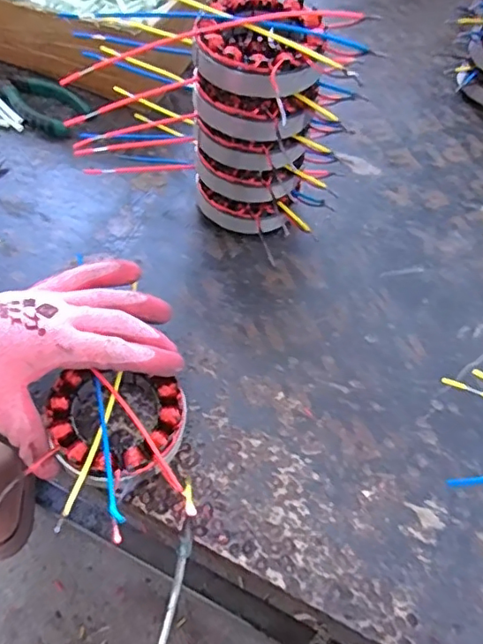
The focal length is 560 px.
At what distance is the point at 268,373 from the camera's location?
0.409 metres

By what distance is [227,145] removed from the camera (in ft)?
1.298

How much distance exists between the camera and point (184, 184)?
0.490m

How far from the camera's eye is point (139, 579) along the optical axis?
0.839m

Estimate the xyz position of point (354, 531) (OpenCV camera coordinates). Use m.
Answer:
(0.068, 0.127, 0.357)

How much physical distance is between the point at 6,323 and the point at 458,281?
0.346 metres

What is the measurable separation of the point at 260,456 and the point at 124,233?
21.3 centimetres

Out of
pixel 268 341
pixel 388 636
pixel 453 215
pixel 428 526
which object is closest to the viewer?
pixel 388 636

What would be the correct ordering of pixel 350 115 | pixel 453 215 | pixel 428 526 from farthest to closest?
pixel 350 115
pixel 453 215
pixel 428 526

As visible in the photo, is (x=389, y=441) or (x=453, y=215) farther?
(x=453, y=215)

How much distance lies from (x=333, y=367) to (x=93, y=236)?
21.9cm

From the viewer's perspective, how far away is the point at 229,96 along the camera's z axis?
0.364 metres

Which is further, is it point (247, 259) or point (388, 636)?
point (247, 259)

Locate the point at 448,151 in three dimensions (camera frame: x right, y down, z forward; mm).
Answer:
(198, -166, 550)

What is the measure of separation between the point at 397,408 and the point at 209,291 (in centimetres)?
16.1

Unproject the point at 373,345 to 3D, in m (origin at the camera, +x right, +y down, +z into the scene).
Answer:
(0.098, 0.016, 0.429)

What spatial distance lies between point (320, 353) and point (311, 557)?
14.0 centimetres

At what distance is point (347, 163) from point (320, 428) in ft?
0.855

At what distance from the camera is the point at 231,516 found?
13.94 inches

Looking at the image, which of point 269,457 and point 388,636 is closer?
point 388,636

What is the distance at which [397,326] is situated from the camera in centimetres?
44.0

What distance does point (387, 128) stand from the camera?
0.556m

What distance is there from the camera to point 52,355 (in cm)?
32.6
